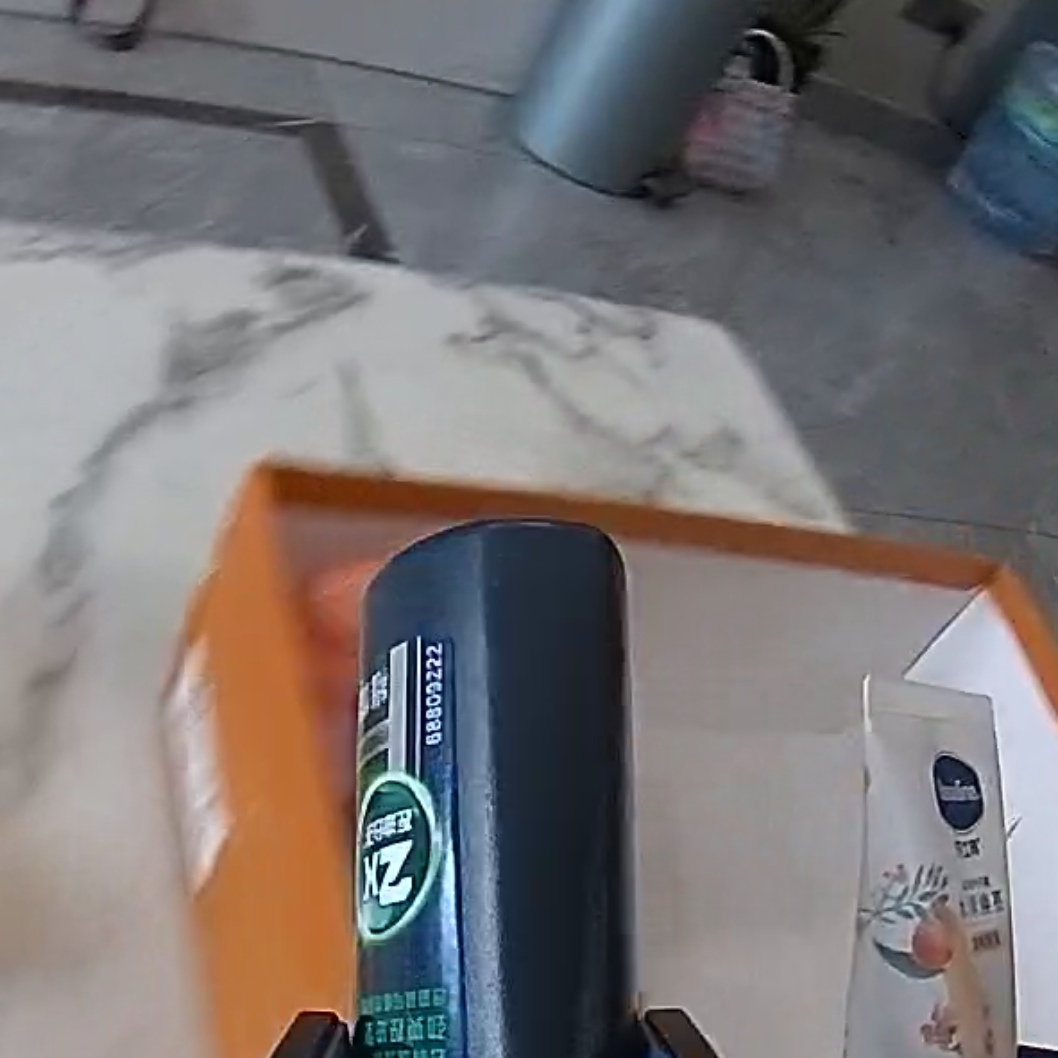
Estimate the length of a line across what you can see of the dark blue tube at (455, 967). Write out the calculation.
Actual size ≈ 2.7 cm
Edge pixels: (359, 967), (633, 969)
Size in the image = √((633 - 359)² + (969 - 967)²) = 274 px
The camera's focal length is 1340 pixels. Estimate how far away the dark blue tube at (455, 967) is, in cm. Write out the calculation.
Depth = focal length · actual size / size in the image = 1340 · 2.7 / 274 = 13.2 cm
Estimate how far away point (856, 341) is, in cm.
175.7
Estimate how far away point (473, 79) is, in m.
1.724
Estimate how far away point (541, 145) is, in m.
1.675
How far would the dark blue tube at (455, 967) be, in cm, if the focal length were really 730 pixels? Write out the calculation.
Depth = focal length · actual size / size in the image = 730 · 2.7 / 274 = 7.2 cm
